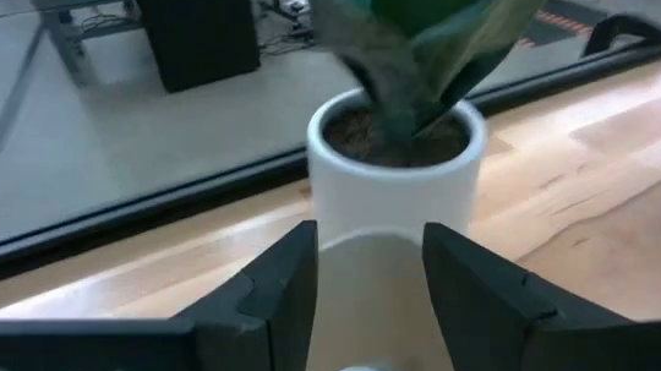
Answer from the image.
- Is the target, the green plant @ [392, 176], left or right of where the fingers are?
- Right, as far as I can tell.
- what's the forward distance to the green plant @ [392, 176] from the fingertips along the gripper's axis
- Around 7.8 centimeters to go.
